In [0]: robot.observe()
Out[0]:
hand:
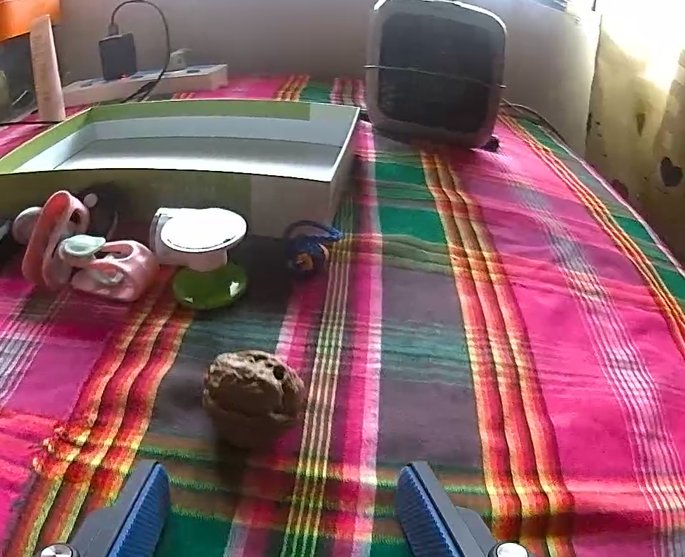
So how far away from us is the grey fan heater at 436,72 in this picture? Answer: Its depth is about 32.8 cm.
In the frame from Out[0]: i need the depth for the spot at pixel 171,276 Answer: Somewhere near 18.7 cm.
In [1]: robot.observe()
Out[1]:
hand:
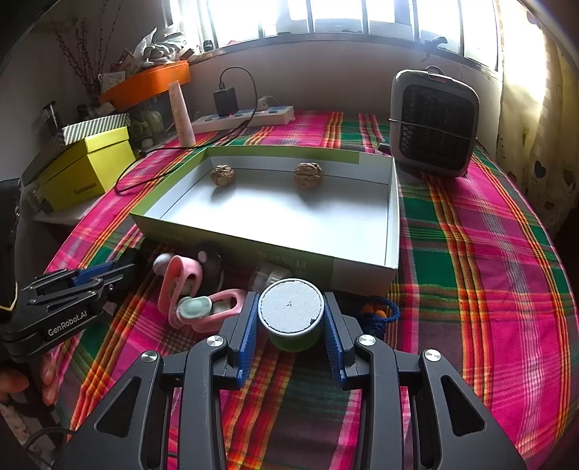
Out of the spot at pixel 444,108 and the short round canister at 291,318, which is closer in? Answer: Looks like the short round canister at 291,318.
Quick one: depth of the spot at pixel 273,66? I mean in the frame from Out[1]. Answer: Estimated at 45.2 cm.
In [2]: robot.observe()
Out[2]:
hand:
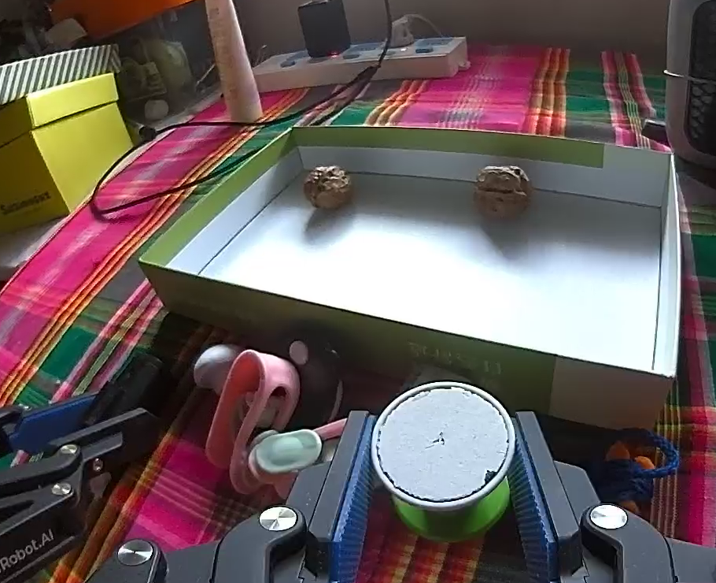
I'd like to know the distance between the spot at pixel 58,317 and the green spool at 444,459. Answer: approx 29.2 cm
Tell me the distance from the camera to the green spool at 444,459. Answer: Approximately 10.3 cm.
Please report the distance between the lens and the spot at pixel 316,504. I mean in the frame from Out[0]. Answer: It's roughly 11.0 cm from the lens.
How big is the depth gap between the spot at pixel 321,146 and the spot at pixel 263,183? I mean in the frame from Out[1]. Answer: The gap is 5.5 cm.
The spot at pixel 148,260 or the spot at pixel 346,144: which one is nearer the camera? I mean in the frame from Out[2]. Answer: The spot at pixel 148,260, by the look of it.
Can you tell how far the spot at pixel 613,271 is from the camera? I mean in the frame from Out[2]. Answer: Roughly 19.8 cm.
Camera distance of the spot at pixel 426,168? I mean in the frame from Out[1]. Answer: Roughly 23.4 cm.
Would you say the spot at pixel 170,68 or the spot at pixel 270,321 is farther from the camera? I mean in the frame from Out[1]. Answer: The more distant is the spot at pixel 170,68.
